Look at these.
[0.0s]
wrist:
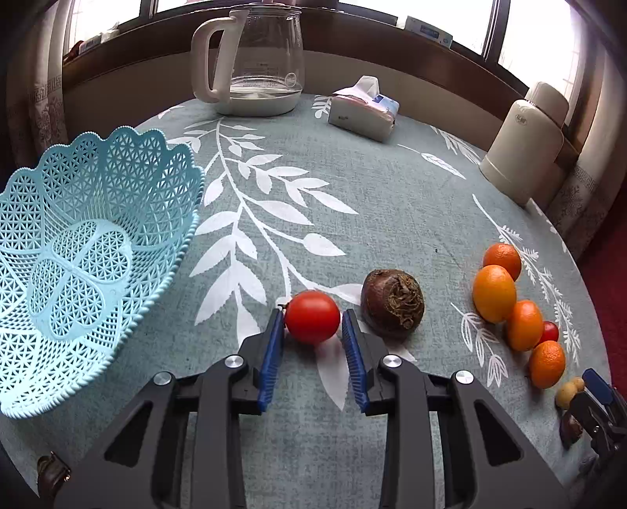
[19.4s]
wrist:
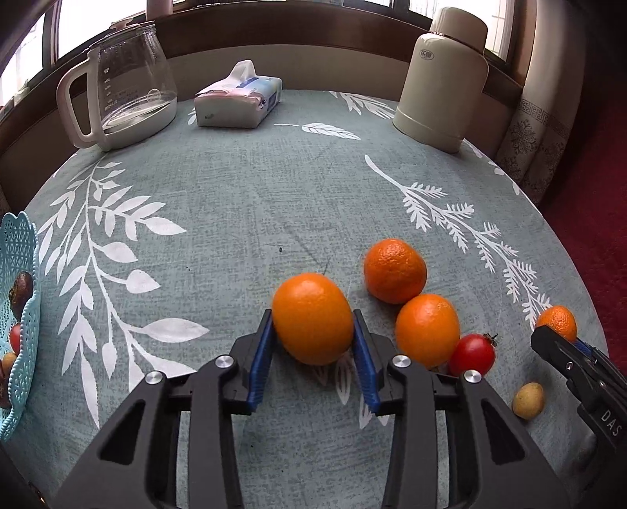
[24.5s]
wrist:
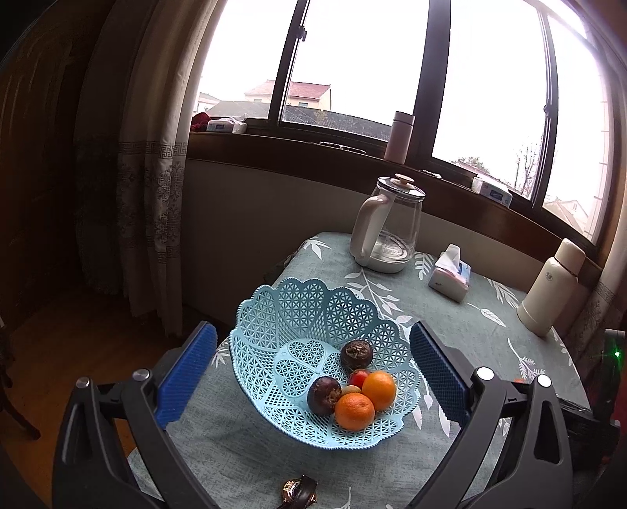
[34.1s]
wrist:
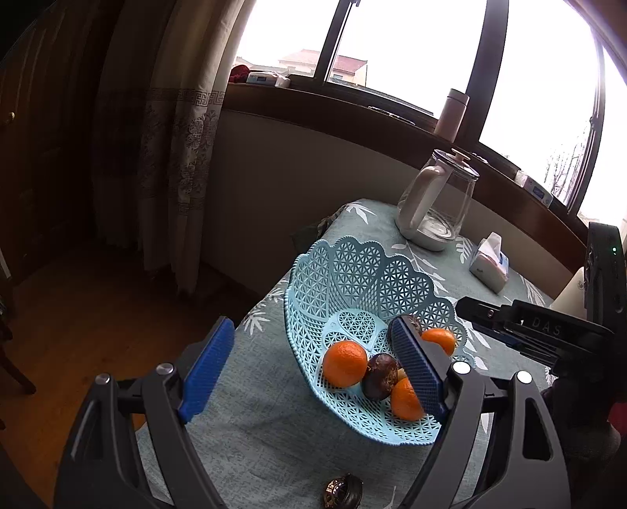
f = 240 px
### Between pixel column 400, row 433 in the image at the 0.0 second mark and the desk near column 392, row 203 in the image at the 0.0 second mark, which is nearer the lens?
Pixel column 400, row 433 in the image at the 0.0 second mark

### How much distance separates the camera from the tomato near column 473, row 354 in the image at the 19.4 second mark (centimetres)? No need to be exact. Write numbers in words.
Ten centimetres

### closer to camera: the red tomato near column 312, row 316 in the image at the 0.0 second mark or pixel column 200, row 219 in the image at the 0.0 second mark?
The red tomato near column 312, row 316 in the image at the 0.0 second mark

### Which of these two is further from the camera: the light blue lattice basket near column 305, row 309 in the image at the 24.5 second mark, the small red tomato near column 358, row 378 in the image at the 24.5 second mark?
The light blue lattice basket

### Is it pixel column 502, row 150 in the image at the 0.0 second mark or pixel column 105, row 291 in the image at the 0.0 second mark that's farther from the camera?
Pixel column 502, row 150 in the image at the 0.0 second mark

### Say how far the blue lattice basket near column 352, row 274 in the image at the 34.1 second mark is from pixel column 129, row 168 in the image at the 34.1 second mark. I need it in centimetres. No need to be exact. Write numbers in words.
One hundred sixteen centimetres

